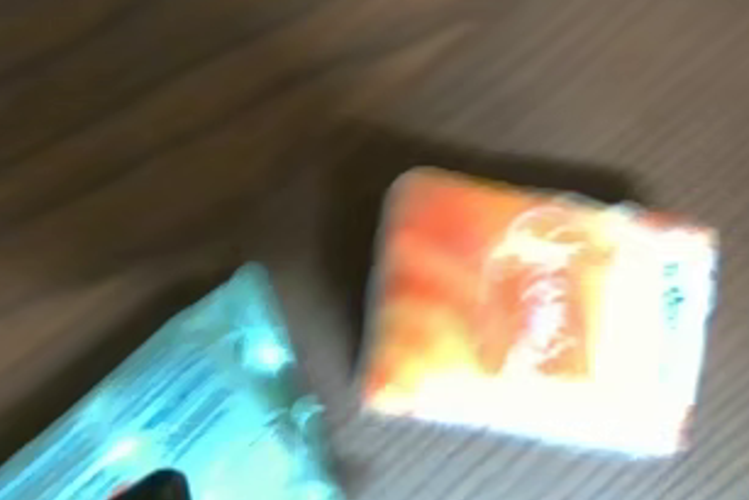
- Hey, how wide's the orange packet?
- 5.2 centimetres
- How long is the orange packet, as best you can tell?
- 7.4 centimetres
